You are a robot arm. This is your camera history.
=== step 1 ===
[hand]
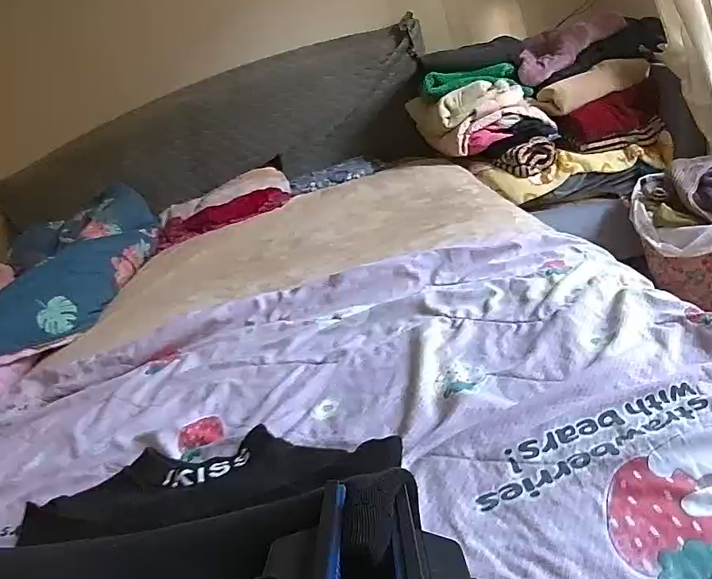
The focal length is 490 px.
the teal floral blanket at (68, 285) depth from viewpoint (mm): 1100
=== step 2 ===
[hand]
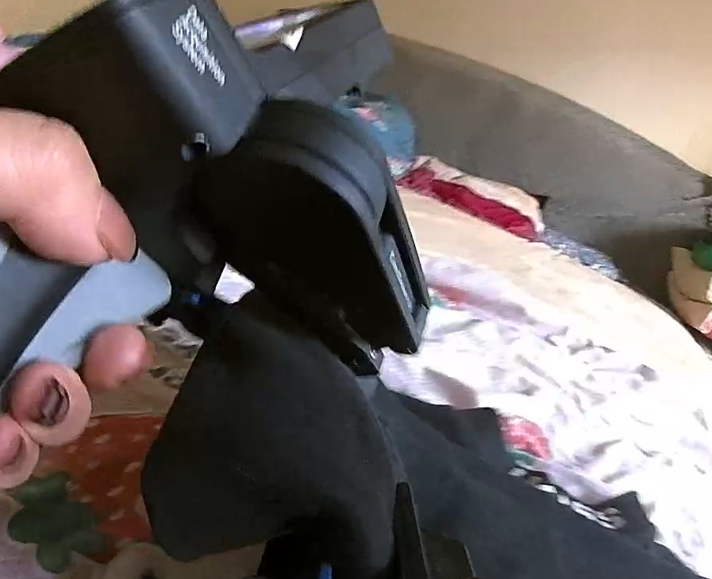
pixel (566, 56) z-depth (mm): 1880
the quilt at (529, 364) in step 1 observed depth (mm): 446
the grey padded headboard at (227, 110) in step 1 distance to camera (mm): 1959
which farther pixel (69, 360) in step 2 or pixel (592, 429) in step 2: pixel (592, 429) in step 2
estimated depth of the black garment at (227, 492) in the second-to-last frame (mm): 380
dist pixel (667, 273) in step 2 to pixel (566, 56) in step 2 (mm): 1048
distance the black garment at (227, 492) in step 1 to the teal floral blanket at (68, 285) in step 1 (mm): 974
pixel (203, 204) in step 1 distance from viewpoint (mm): 1797
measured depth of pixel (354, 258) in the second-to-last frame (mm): 941
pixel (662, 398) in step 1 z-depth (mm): 343
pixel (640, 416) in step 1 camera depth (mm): 334
